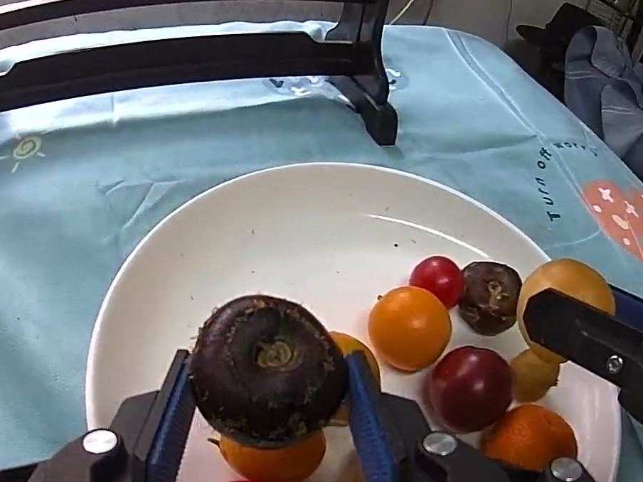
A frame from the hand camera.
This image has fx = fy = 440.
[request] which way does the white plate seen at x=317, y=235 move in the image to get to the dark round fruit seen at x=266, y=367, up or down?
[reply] down
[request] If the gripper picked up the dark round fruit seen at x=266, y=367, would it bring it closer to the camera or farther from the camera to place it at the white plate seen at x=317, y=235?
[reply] farther
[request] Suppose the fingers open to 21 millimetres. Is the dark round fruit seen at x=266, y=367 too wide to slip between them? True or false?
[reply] true
